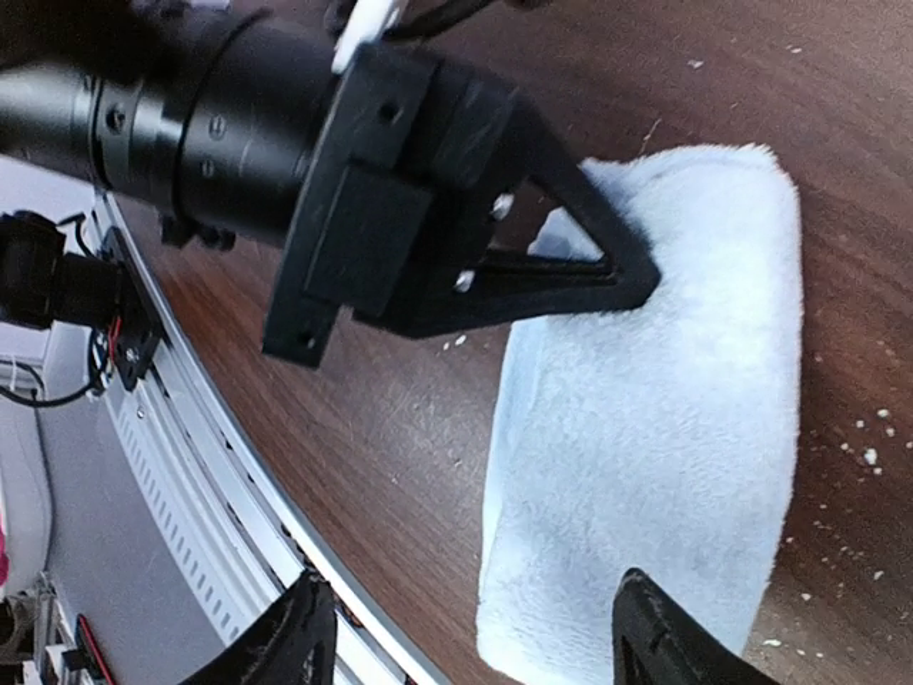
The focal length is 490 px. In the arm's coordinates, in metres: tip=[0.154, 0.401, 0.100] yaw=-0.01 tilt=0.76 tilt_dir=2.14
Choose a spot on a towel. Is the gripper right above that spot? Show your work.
Towel: at (648, 421)
Going straight down, the gripper lands at: (558, 543)
Offset right in the picture ≈ 0.030 m
Offset up in the picture ≈ 0.038 m
Picture right, in the arm's axes = (cos(yaw), sin(yaw)) = (cos(-0.01), sin(-0.01)) = (1.000, -0.010)
Picture up, in the arm's axes = (-sin(yaw), cos(yaw)) = (0.010, 1.000)
Move = offset right × picture right + offset up × picture up = 0.030 × (1.000, -0.010) + 0.038 × (0.010, 1.000) = (0.030, 0.038) m
Goal = tip + move = (0.154, 0.401) + (0.030, 0.038) = (0.184, 0.439) m
Distance to move = √(0.030² + 0.038²) = 0.048 m
Lined up (within 0.02 m)? 0.048 ≥ 0.02, so no
